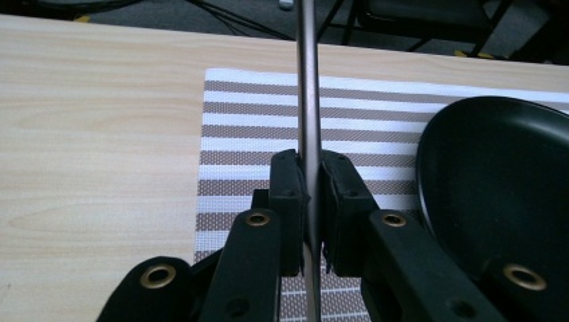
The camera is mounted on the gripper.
Which of the spot at pixel (137, 19) and the spot at pixel (134, 129) is the camera farther from?
A. the spot at pixel (137, 19)
B. the spot at pixel (134, 129)
A

So how far is the spot at pixel (263, 163) from the spot at pixel (134, 129)?
A. 5.4 centimeters
B. 9.1 centimeters
B

Quick one: depth of the spot at pixel (242, 24)?
A. 131.1 centimeters
B. 214.8 centimeters
A

closer to camera: the spot at pixel (252, 160) or the spot at pixel (550, 116)?
A. the spot at pixel (550, 116)
B. the spot at pixel (252, 160)
B

the camera and the spot at pixel (549, 66) less than 70 centimeters apart?
A. No
B. Yes
B

Tell me how far into the scene the spot at pixel (263, 163) sits, measured from the camera.
A. 19.9 centimeters
B. 9.2 centimeters
C. 43.1 centimeters
D. 4.2 centimeters
A

how far the spot at pixel (137, 19) from the spot at pixel (242, 24)
A. 44.5 centimeters
B. 23.2 centimeters
C. 12.1 centimeters
D. 6.3 centimeters
A

Give an estimate of the distance between the spot at pixel (252, 160) and the spot at pixel (550, 116).
A. 7.5 centimeters
B. 13.3 centimeters
C. 23.7 centimeters
C

